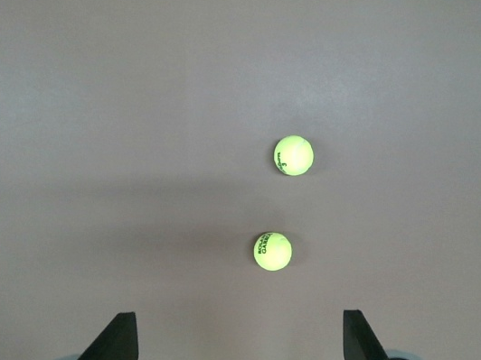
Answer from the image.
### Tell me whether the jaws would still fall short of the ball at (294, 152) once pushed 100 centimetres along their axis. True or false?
false

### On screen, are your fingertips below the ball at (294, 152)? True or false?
true

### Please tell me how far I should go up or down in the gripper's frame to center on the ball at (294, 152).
up 7.2 centimetres

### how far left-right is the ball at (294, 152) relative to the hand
right 6.5 centimetres

